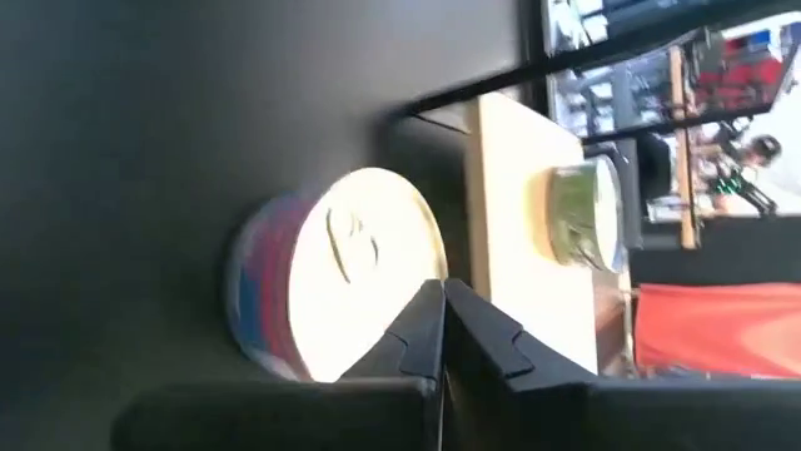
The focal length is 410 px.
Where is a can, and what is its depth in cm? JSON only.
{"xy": [338, 252], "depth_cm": 13.3}
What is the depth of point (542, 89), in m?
0.413
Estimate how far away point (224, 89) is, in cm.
15.5
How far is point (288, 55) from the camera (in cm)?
17.9
